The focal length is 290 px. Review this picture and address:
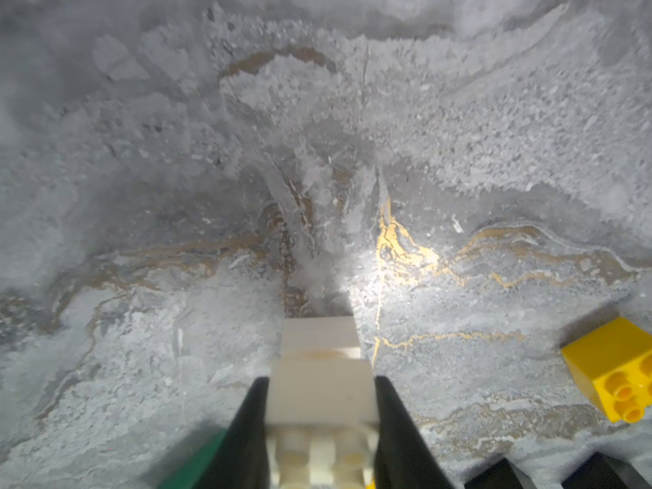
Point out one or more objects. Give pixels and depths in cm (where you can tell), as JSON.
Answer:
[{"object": "black brick", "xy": [501, 481], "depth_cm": 16.9}, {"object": "dark-green brick", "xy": [191, 477]}]

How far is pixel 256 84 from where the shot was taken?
0.09 metres

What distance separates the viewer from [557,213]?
0.382 ft

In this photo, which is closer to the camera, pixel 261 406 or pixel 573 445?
pixel 261 406

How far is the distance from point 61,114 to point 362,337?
0.14 metres

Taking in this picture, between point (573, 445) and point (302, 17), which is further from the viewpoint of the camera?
point (573, 445)

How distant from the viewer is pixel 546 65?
96mm

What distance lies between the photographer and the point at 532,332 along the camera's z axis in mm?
139

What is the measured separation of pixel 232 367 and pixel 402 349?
81 millimetres

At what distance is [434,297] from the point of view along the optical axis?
0.422 feet

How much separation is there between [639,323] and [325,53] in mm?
184

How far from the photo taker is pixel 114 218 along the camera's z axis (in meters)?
0.11

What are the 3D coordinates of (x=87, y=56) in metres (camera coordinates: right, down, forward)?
(-0.075, -0.055, 0.088)

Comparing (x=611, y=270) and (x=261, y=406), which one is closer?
(x=261, y=406)

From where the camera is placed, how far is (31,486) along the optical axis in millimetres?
160

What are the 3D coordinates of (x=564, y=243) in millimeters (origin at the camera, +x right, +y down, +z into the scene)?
(100, 0, 122)

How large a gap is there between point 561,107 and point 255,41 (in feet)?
0.35

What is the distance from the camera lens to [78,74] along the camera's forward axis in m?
0.09
